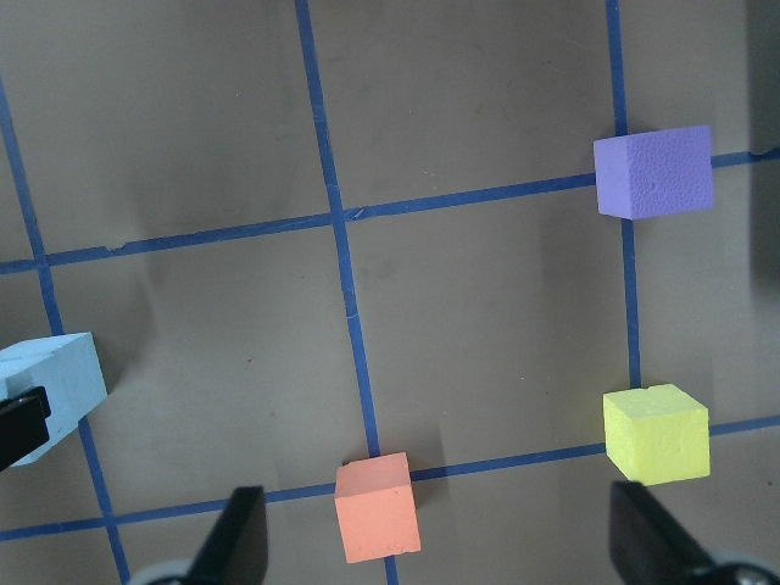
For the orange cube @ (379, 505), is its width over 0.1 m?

No.

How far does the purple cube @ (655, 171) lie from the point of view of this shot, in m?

The camera is 0.400 m from the purple cube @ (655, 171).

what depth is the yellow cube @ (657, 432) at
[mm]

It's about 442 mm away.

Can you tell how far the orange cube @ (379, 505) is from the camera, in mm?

The orange cube @ (379, 505) sits about 446 mm away.

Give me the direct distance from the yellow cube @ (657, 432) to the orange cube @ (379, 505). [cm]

About 22.5 cm.

